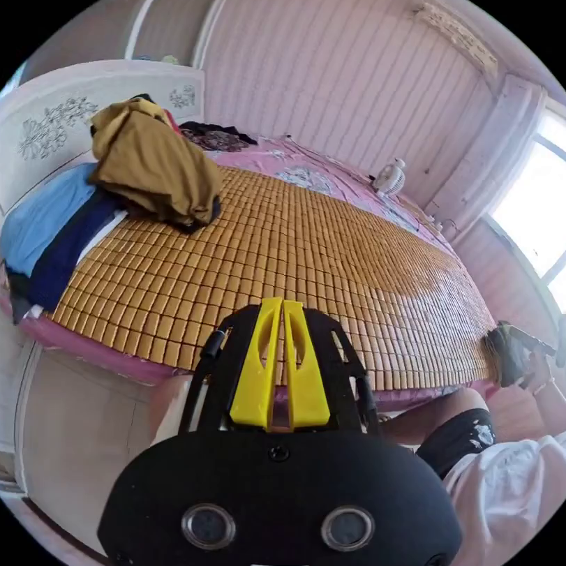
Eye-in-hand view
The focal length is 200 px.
<question>What's the distance from my viewpoint to point (329, 417) in cm? Round it.</question>
<answer>6 centimetres.</answer>
<question>I need to know which of point (458, 306) and point (438, 165) is farther from the camera.</question>
<answer>Point (438, 165).</answer>
<question>Who's farther from the camera here, point (125, 330) or point (216, 261)?</question>
<answer>Point (216, 261).</answer>
<question>What distance is there between point (411, 378) and point (458, 306) in cm? Round it.</question>
<answer>62 centimetres.</answer>
<question>Give an estimate of the distance between point (137, 206) and point (329, 417). Answer in cm. Round it.</question>
<answer>58 centimetres.</answer>
